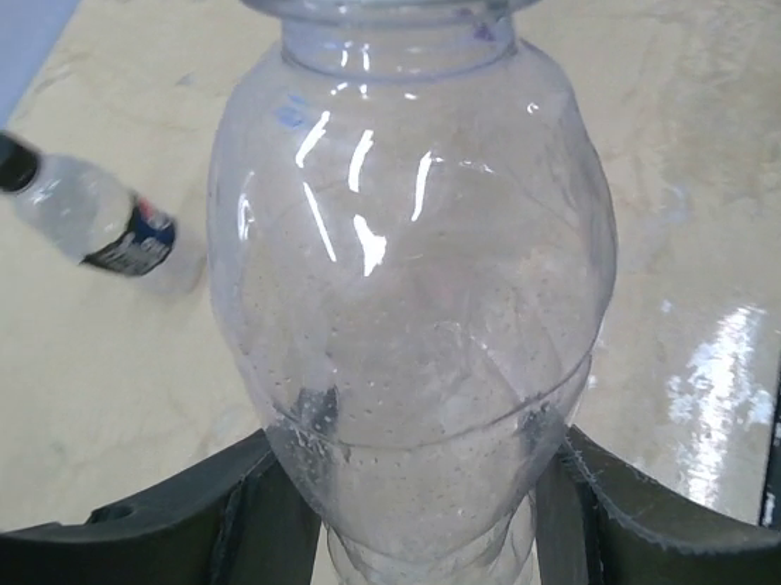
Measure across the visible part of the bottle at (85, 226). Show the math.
Real size: about 5.6 cm
Endpoints: (66, 256), (116, 181)
Size in the image = sqrt((116 - 66)^2 + (256 - 181)^2) = 90 px
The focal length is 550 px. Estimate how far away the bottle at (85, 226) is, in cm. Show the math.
Distance from the camera = focal length * real size / size in the image = 550 * 5.6 / 90 = 34.2 cm
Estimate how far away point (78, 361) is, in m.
0.424
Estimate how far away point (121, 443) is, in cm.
39.3
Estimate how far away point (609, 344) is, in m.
0.350
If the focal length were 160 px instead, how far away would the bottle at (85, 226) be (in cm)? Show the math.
Distance from the camera = focal length * real size / size in the image = 160 * 5.6 / 90 = 10.0 cm
